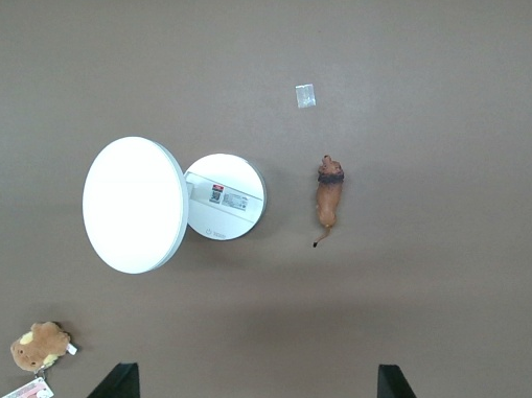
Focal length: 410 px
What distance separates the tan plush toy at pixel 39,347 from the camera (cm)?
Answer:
Maybe 59.0 cm.
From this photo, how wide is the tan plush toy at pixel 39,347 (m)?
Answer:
0.078 m wide.
